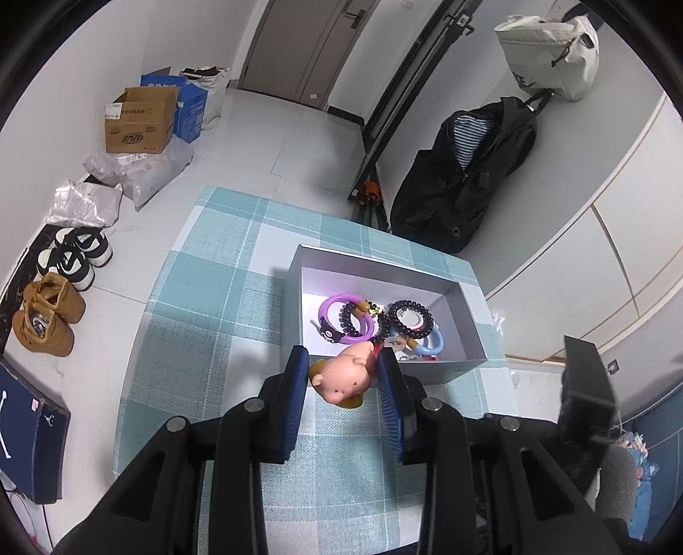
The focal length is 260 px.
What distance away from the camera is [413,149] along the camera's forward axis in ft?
3.245

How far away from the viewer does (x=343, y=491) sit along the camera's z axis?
0.160 m

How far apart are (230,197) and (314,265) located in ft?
0.535

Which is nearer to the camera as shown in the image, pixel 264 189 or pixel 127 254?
pixel 127 254

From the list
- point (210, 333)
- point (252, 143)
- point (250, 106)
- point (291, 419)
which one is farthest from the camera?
point (250, 106)

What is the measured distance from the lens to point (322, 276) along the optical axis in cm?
24.0

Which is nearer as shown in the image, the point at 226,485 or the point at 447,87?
the point at 226,485

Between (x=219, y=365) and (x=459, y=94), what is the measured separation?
1090mm

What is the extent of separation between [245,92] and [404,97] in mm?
1762

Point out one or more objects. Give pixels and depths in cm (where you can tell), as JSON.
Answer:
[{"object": "teal checked tablecloth", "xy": [204, 324], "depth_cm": 19.7}, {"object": "black bag", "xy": [466, 179], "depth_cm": 47.8}, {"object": "grey box", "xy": [294, 273]}]

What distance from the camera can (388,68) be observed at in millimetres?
1633

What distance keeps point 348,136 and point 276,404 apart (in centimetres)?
210.6

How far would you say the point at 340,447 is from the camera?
18.3 centimetres

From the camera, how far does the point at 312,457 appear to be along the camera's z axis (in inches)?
6.69

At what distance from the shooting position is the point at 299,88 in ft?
5.926

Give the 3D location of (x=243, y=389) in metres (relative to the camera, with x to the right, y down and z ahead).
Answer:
(-0.074, 0.075, 0.182)

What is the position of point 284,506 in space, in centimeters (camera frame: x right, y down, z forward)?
(-4.0, 15.3, 13.8)

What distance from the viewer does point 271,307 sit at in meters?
0.236
